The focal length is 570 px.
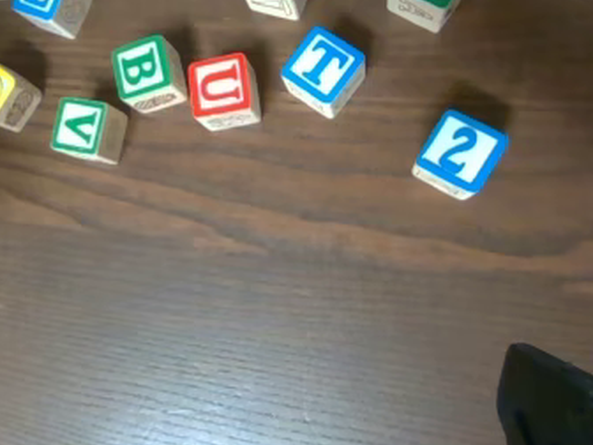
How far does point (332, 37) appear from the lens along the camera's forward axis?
28.0cm

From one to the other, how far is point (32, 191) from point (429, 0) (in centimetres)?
24.1

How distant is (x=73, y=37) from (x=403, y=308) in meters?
0.244

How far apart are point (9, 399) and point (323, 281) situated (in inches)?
7.81

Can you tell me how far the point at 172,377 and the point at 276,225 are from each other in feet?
0.330

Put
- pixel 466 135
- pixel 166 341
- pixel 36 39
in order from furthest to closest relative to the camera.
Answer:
pixel 36 39, pixel 166 341, pixel 466 135

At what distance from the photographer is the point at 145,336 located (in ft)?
1.024

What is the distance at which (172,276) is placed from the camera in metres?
0.313

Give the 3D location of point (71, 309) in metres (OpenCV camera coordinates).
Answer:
(-0.131, 0.051, 0.319)

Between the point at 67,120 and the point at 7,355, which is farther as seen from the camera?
the point at 7,355

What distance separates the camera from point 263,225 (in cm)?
30.9

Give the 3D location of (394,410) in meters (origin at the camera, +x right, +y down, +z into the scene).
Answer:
(0.046, 0.091, 0.295)

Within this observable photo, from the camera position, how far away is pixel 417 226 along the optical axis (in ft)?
0.984

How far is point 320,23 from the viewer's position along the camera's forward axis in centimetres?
31.2

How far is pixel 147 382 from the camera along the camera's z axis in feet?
1.019

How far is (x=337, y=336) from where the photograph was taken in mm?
301

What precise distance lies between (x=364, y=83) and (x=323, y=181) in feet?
0.180

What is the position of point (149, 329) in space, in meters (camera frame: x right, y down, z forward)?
(-0.082, 0.060, 0.312)

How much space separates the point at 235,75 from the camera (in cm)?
28.5

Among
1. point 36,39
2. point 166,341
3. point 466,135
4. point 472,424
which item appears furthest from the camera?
point 36,39

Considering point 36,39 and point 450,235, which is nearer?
point 450,235

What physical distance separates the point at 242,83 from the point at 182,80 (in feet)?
0.153
